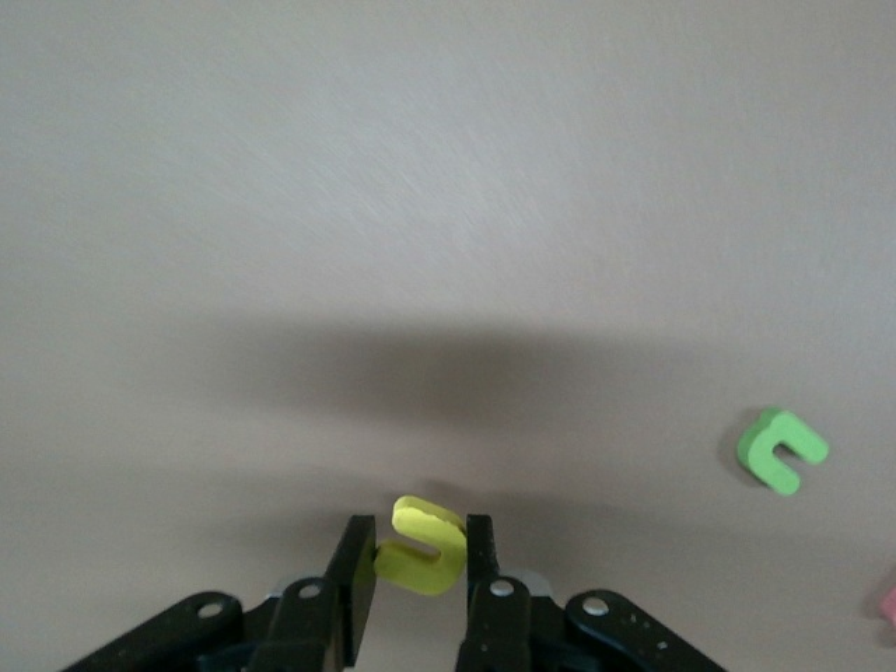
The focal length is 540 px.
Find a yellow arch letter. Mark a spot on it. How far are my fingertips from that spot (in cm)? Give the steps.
Where the fingertips would meet: at (418, 547), depth: about 16.4 cm
Yellow arch letter: at (420, 557), depth: about 15.4 cm
Forward = object depth - fingertip depth = 15.4 - 16.4 = -1.0 cm
Right of the fingertips: about 0.1 cm
Down from the fingertips: about -0.1 cm
Total distance = sqrt(forward^2 + right^2 + down^2) = sqrt((-1.0)^2 + 0.1^2 + (-0.1)^2) = 1.0 cm
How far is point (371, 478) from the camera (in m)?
0.188
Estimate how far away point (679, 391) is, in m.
0.186
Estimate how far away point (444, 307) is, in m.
0.180
